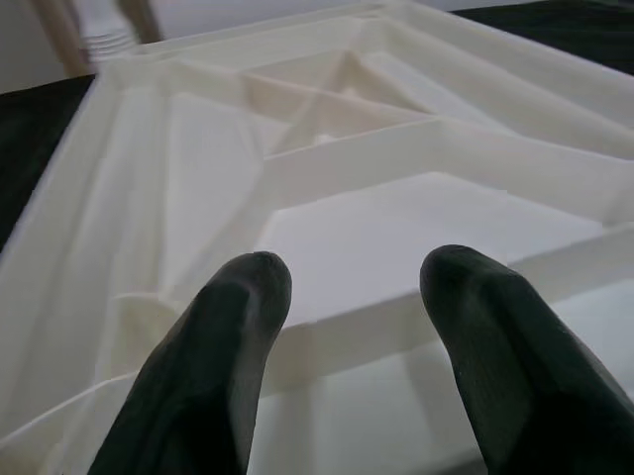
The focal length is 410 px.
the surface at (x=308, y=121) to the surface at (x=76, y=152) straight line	13cm
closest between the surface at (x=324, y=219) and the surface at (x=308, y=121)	the surface at (x=324, y=219)
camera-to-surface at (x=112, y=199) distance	20cm
